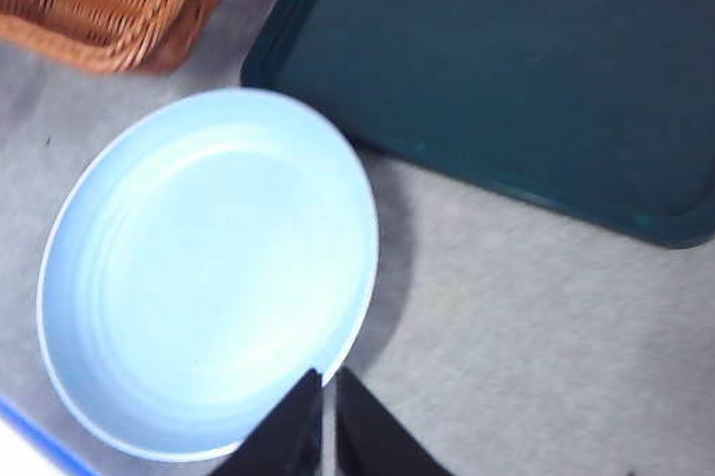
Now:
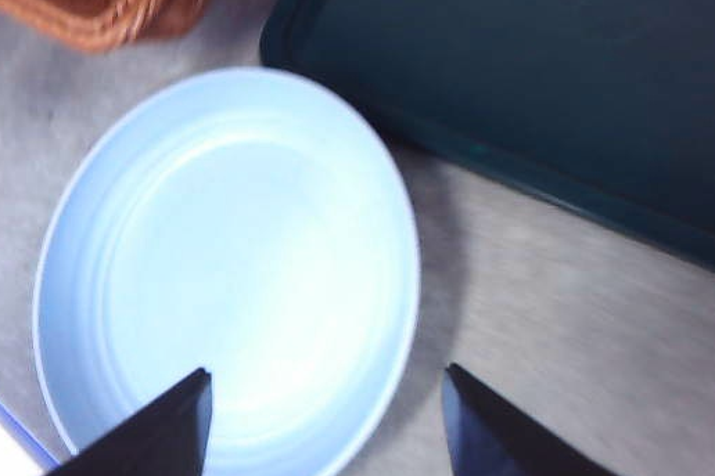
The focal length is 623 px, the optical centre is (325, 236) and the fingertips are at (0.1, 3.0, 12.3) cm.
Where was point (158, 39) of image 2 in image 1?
[151, 73]
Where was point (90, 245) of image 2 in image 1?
[88, 246]
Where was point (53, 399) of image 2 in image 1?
[58, 376]
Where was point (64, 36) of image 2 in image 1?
[76, 62]
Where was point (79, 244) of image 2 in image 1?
[78, 246]
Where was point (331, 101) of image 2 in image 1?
[305, 114]
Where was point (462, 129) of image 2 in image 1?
[408, 133]
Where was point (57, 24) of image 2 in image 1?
[70, 52]
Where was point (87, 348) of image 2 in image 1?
[87, 330]
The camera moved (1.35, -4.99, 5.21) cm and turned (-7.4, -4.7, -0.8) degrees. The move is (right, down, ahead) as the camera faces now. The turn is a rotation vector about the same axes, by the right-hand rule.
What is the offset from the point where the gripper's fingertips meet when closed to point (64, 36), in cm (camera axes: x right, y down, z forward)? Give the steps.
In image 1: (76, 62)
Lens distortion: small
Corrected for the turn = (76, 62) rotated by (7.4, 4.7, 0.8) degrees = (127, -25)
Disparity in x = 127 - 64 = 63 px
Pixels from centre = 127 - 325 = -198 px
Depth = (focal length * move right - pixels from centre * move ahead) / disparity = (623 * 1.35 - (-198) * 5.21) / 63 = (841.05 - (-1031.58)) / 63 = 1872.63 / 63 = 29.7 cm
Right of the camera = (x - centre x) * depth / focal length = (64 - 325) * 29.7 / 623 = -12.4 cm
Down from the camera = (y - centre y) * depth / focal length = (36 - 236) * 29.7 / 623 = -9.5 cm
From the fingertips = (right, down, depth) - fingertips = (-12.4, -9.5, 29.7) - (0.1, 3.0, 12.3) = (-12.5, -12.5, 17.4) cm
Between the fingers? no
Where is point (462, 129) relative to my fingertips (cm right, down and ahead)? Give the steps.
In image 1: (408, 133)
Lens distortion: small
Corrected for the turn = (408, 133) rotated by (7.4, 4.7, 0.8) degrees = (466, 47)
Disparity in y = 47 - 129 = -82 px
Pixels from centre = 47 - 236 = -189 px
Depth = (focal length * move down - pixels from centre * move ahead) / disparity = (623 * (-4.99) - (-189) * 5.21) / (-82) = (-3108.77 - (-984.69)) / (-82) = -2124.08 / (-82) = 25.9 cm
Right of the camera = (x - centre x) * depth / focal length = (462 - 325) * 25.9 / 623 = 5.7 cm
Down from the camera = (y - centre y) * depth / focal length = (129 - 236) * 25.9 / 623 = -4.4 cm
From the fingertips = (right, down, depth) - fingertips = (5.7, -4.4, 25.9) - (0.1, 3.0, 12.3) = (5.6, -7.4, 13.6) cm
Between the fingers? no
